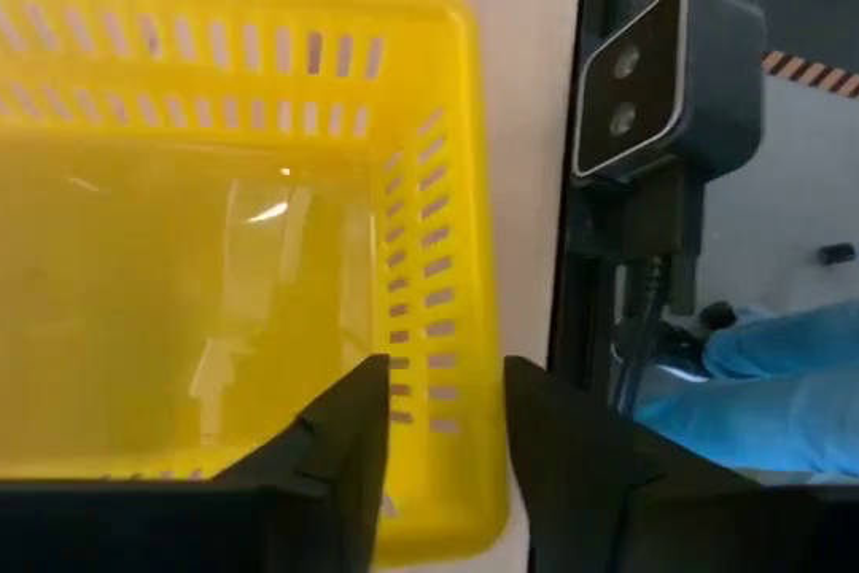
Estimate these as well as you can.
How much does the wrist need to advance for the fingertips to be even with the yellow basket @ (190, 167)? Answer in a sentence. That'd be 2 inches.
the move, not forward, that aims the claw at the yellow basket? Tell me briefly. 3 inches to the left and 2 inches up.
